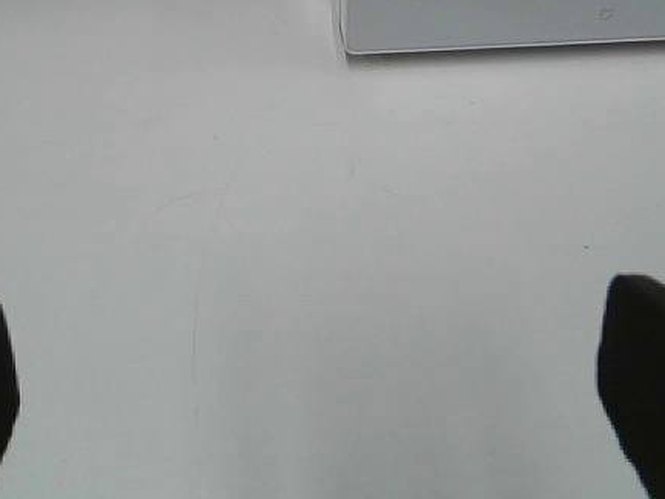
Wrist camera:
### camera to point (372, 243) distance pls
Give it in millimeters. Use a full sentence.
The z-distance from the camera to point (372, 243) is 448 millimeters.

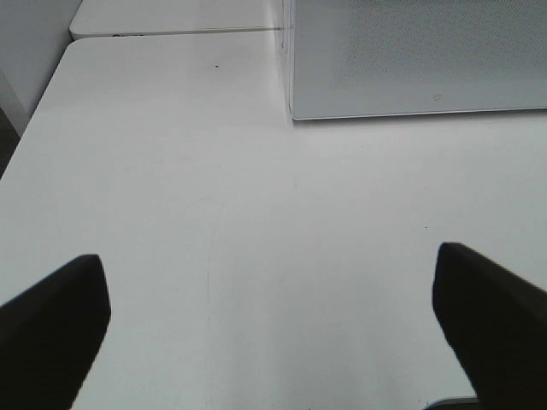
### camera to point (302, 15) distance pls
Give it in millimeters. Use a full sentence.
The z-distance from the camera to point (302, 15) is 429 millimeters.

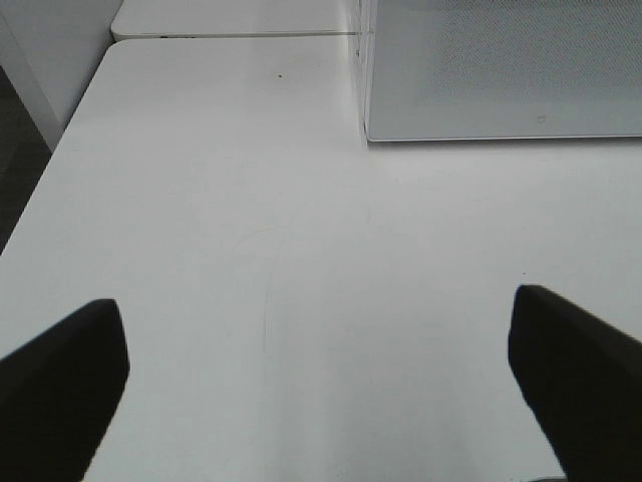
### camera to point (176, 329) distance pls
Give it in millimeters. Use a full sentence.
The z-distance from the camera to point (176, 329) is 406 millimeters.

